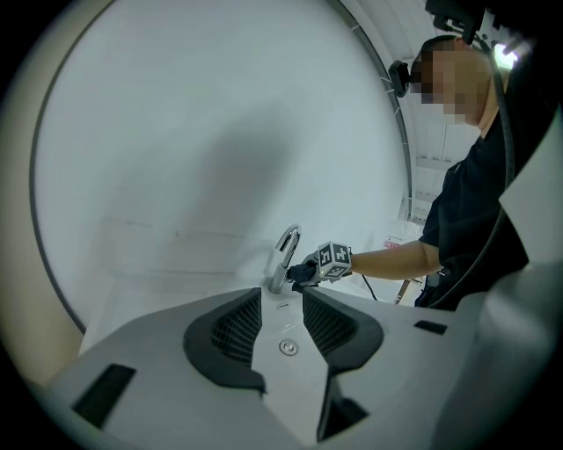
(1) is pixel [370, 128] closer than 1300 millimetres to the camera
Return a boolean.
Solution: True
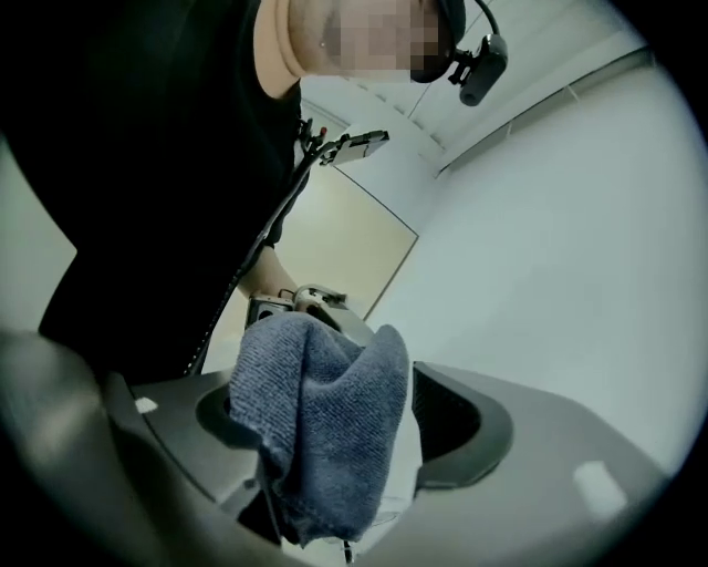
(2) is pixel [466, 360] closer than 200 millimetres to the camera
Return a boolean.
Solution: False
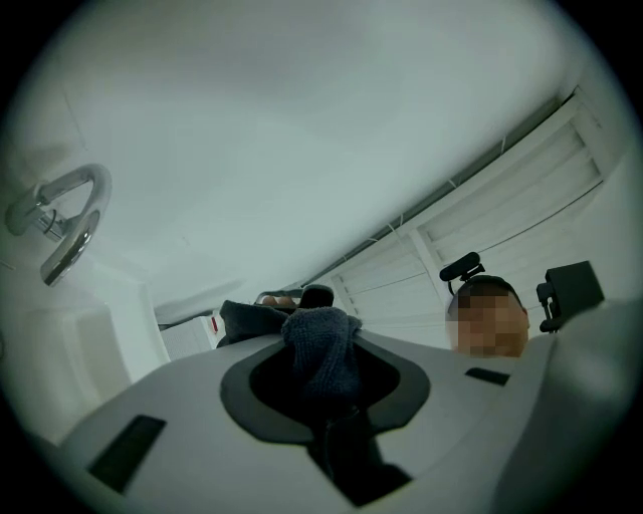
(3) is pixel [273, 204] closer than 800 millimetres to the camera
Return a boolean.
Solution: True
